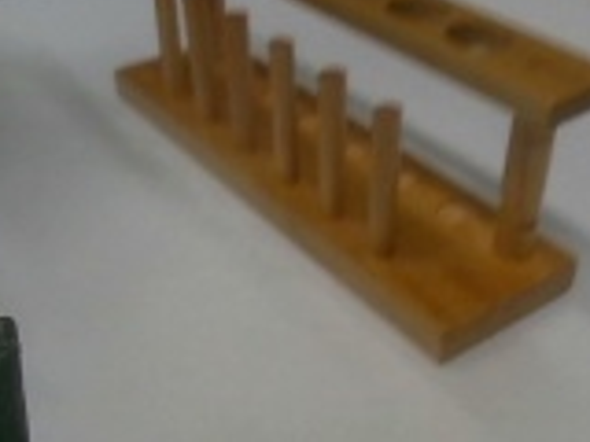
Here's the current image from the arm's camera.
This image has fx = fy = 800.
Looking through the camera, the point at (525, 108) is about 236 mm away.
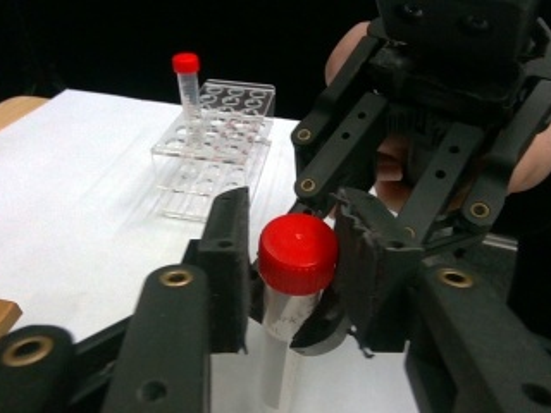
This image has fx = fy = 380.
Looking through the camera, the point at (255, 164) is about 392 mm away.
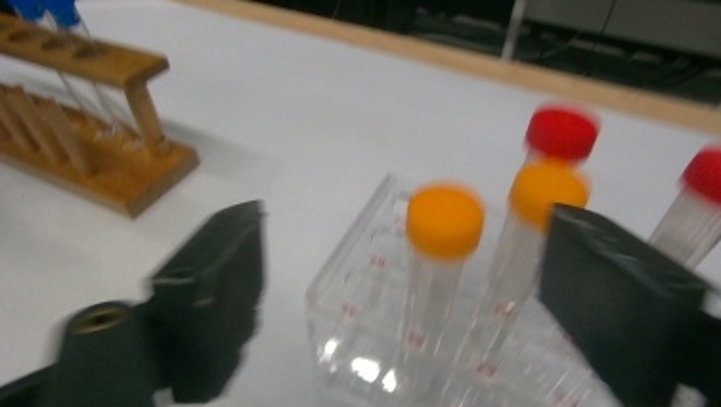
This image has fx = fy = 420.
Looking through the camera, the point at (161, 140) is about 289 mm away.
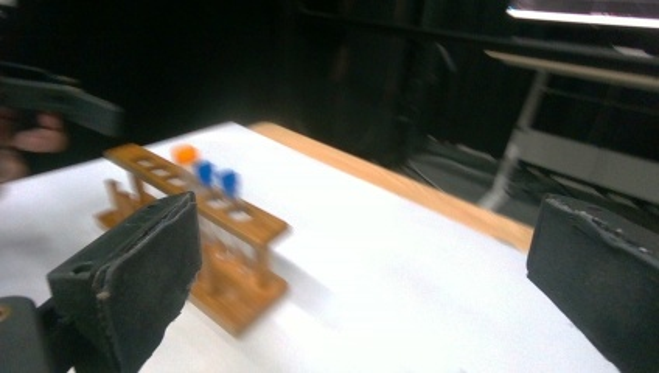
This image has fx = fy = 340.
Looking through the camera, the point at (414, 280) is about 363 mm away.
